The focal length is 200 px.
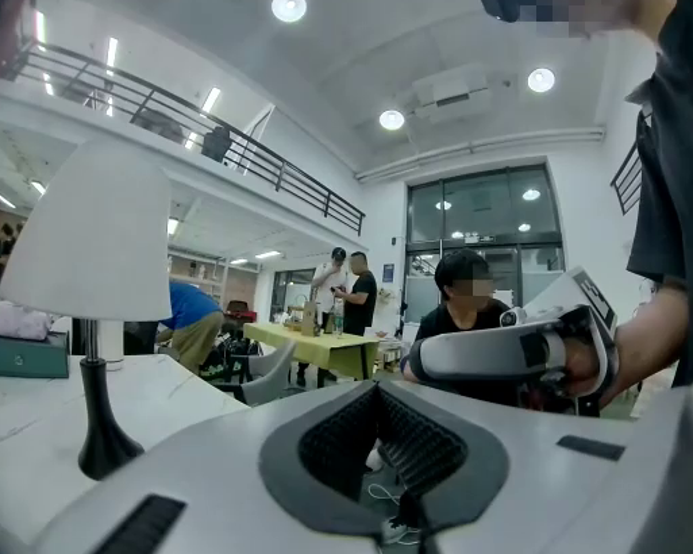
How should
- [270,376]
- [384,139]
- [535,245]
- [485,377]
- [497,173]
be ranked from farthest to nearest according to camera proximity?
[384,139] → [497,173] → [535,245] → [270,376] → [485,377]

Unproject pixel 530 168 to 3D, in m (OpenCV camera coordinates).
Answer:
(4.143, -2.610, 3.312)

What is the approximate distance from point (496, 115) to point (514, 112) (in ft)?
1.301

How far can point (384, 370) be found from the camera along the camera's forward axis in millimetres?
3205

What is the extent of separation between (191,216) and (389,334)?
15.059 ft

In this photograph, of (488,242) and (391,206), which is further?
(391,206)

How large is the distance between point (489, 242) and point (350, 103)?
170.48 inches

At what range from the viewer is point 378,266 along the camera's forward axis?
500.4 cm

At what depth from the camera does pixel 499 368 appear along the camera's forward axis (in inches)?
3.20

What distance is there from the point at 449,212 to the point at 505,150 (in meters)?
2.011

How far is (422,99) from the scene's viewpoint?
3.229m

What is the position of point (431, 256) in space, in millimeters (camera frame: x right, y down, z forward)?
(1986, -507, 4527)

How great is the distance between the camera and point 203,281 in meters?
2.625

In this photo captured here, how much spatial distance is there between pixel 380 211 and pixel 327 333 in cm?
427.3

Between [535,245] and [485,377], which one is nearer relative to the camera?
[485,377]

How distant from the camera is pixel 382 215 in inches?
204.39

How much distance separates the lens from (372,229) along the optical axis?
531.1 cm

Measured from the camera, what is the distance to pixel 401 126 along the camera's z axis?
413.4 cm

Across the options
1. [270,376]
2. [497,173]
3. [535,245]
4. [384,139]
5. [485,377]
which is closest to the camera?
[485,377]

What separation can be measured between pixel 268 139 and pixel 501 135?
15.945 feet

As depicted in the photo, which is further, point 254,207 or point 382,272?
point 382,272

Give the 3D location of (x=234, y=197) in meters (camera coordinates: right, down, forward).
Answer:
(-1.737, -1.207, 2.913)

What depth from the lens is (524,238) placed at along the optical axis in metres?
3.247
